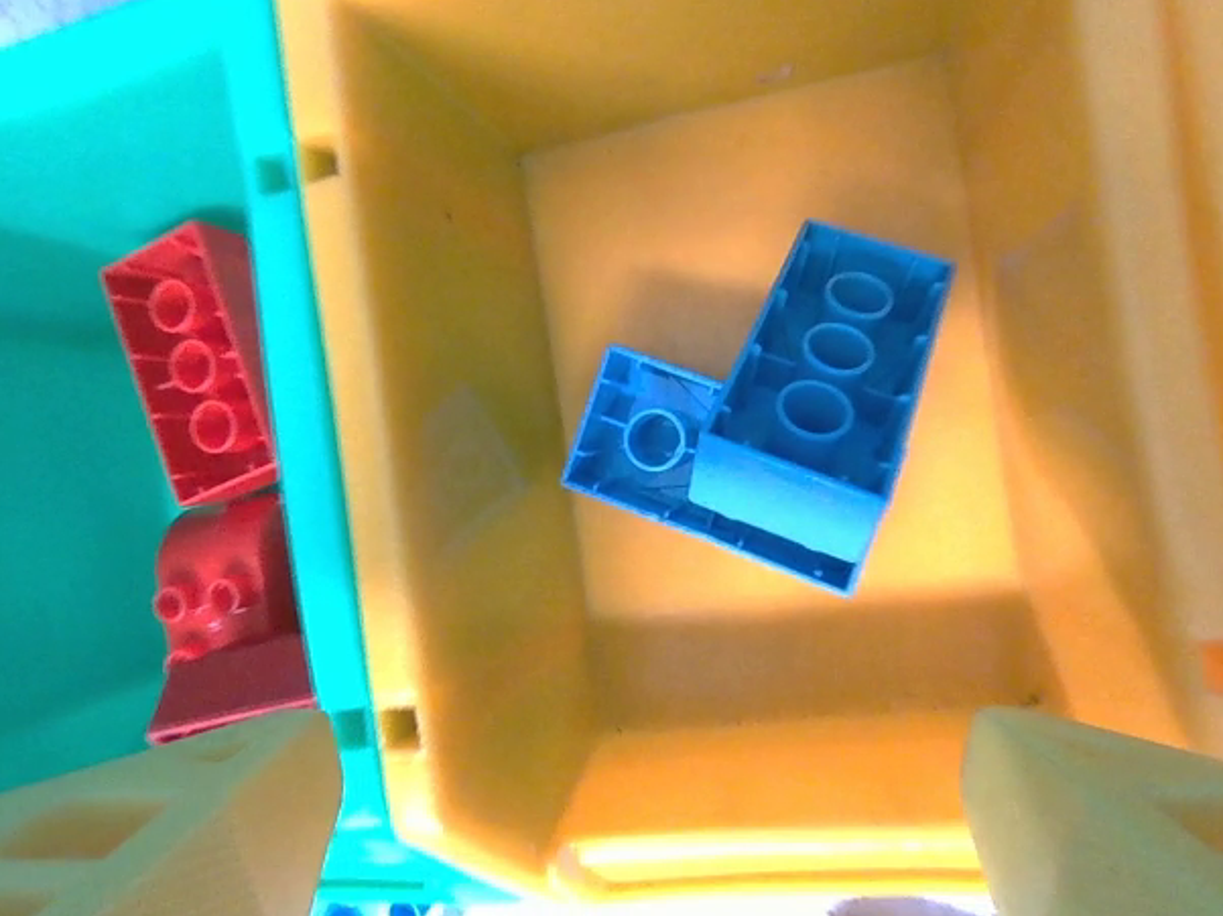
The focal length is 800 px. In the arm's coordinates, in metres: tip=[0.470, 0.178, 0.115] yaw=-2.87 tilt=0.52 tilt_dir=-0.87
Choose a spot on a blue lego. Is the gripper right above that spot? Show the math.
Blue lego: pixel (799, 455)
Where the gripper would land: (739, 607)
Error right in the picture ≈ 0.016 m
Error up in the picture ≈ 0.034 m
Picture right, in the arm's axes = (cos(yaw), sin(yaw)) = (cos(-2.87), sin(-2.87)) = (-0.963, -0.268)
Picture up, in the arm's axes = (-sin(yaw), cos(yaw)) = (0.268, -0.963)
Move = error right × picture right + error up × picture up = 0.016 × (-0.963, -0.268) + 0.034 × (0.268, -0.963) = (-0.006, -0.037) m
Target = tip + move = (0.470, 0.178) + (-0.006, -0.037) = (0.464, 0.141) m
Length of the move = √((-0.006)² + (-0.037)²) = 0.037 m
Lined up (within 0.02 m)? 0.037 ≥ 0.02, so no
